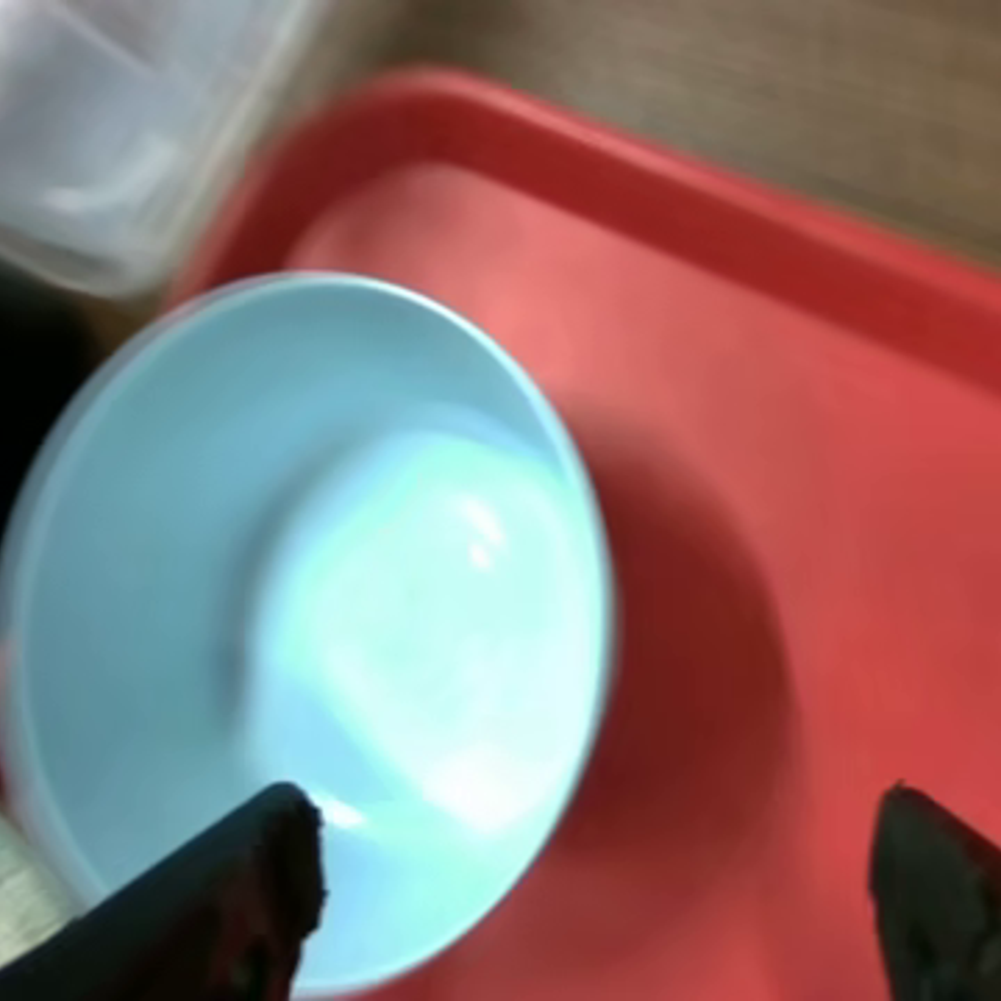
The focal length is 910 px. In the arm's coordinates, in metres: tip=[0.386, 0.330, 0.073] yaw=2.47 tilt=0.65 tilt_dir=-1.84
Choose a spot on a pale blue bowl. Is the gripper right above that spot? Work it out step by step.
Pale blue bowl: pixel (307, 579)
Where the gripper would land: (712, 747)
Offset right in the picture ≈ -0.090 m
Offset up in the picture ≈ 0.033 m
Picture right, in the arm's axes = (cos(yaw), sin(yaw)) = (cos(2.47), sin(2.47)) = (-0.783, 0.622)
Picture up, in the arm's axes = (-sin(yaw), cos(yaw)) = (-0.622, -0.783)
Move = offset right × picture right + offset up × picture up = -0.090 × (-0.783, 0.622) + 0.033 × (-0.622, -0.783) = (0.050, -0.082) m
Goal = tip + move = (0.386, 0.330) + (0.050, -0.082) = (0.436, 0.248) m
Distance to move = √(0.050² + (-0.082)²) = 0.096 m
Lined up (within 0.02 m)? 0.096 ≥ 0.02, so no
